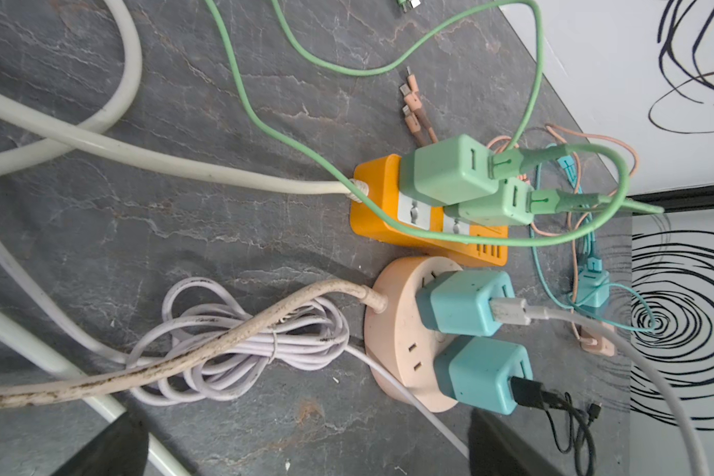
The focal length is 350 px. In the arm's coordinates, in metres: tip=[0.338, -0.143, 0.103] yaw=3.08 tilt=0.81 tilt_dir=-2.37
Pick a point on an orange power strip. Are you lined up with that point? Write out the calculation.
Orange power strip: pixel (378, 172)
Where the gripper would land if lowered straight down: (211, 367)
Error right in the picture ≈ 0.111 m
Error up in the picture ≈ 0.097 m
Picture right, in the arm's axes = (cos(yaw), sin(yaw)) = (cos(3.08), sin(3.08)) = (-0.998, 0.062)
Picture up, in the arm's axes = (-sin(yaw), cos(yaw)) = (-0.062, -0.998)
Move = error right * picture right + error up * picture up = 0.111 * (-0.998, 0.062) + 0.097 * (-0.062, -0.998) = (-0.117, -0.090) m
New position = tip + move = (0.338, -0.143) + (-0.117, -0.090) = (0.221, -0.233) m
Length of the move = sqrt((-0.117)^2 + (-0.090)^2) = 0.148 m
Lined up (within 0.02 m)? 0.148 >= 0.02, so no
